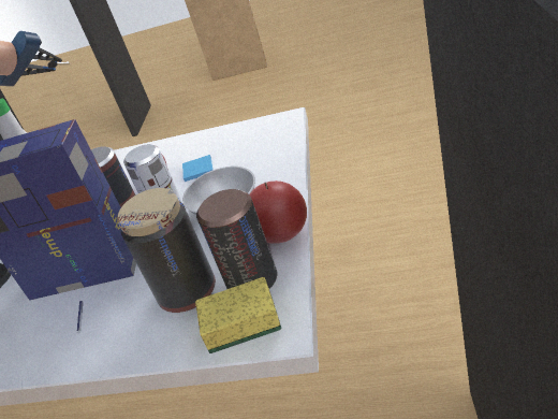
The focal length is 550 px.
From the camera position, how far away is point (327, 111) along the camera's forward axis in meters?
2.924

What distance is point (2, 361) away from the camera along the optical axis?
69.1cm

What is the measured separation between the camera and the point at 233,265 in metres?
0.635

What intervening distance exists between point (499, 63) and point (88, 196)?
48.2 cm

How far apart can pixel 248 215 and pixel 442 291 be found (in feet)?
4.435

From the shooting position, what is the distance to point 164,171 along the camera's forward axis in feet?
2.488

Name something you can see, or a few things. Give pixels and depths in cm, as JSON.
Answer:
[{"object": "can", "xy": [236, 237], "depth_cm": 61.2}, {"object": "tile", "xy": [196, 168], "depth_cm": 93.1}, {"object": "jar", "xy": [166, 249], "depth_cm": 61.7}]

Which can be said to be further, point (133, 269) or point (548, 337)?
point (133, 269)

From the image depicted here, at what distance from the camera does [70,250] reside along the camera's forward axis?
2.376 feet

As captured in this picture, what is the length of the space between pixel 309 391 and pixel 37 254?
3.666 feet

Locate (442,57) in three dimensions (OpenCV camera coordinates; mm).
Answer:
(244, -228, 841)

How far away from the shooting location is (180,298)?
660mm

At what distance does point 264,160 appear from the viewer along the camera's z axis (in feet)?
2.980

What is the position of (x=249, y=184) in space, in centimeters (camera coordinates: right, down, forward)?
(-4.5, -3.8, 83.0)

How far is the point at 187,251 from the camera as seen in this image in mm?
637

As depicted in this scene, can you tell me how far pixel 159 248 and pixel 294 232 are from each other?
0.181 m
